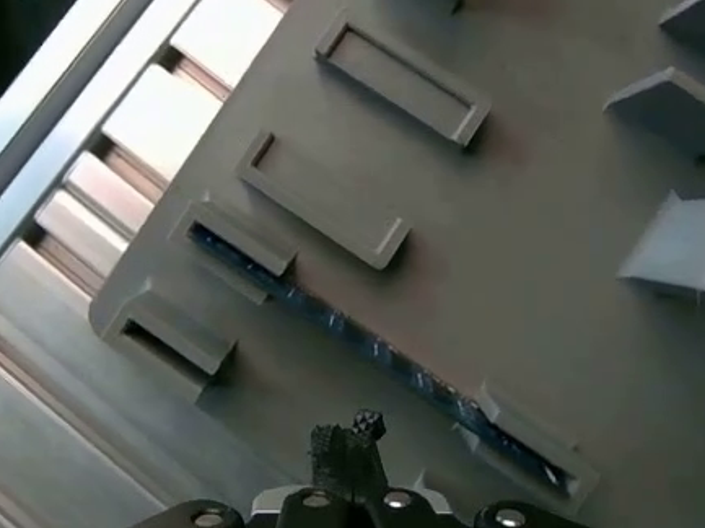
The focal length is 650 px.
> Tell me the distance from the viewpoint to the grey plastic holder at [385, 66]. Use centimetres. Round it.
Around 21 cm.
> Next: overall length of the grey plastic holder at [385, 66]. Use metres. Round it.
around 0.06 m
